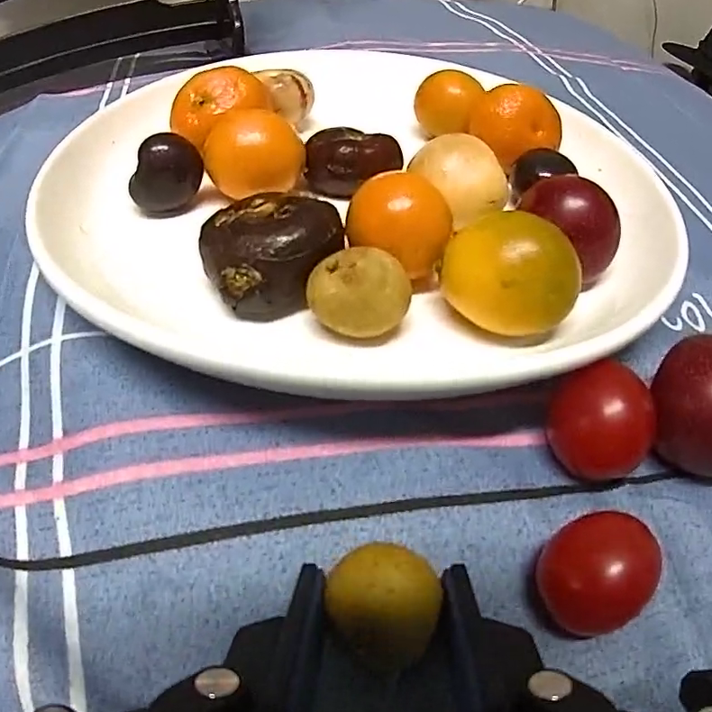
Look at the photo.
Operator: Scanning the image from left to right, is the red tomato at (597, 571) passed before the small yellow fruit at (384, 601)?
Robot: No
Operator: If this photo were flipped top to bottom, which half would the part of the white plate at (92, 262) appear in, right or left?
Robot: Left
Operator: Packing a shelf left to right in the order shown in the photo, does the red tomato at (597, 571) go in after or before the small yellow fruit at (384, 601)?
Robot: After
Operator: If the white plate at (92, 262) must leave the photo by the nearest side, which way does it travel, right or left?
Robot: Left
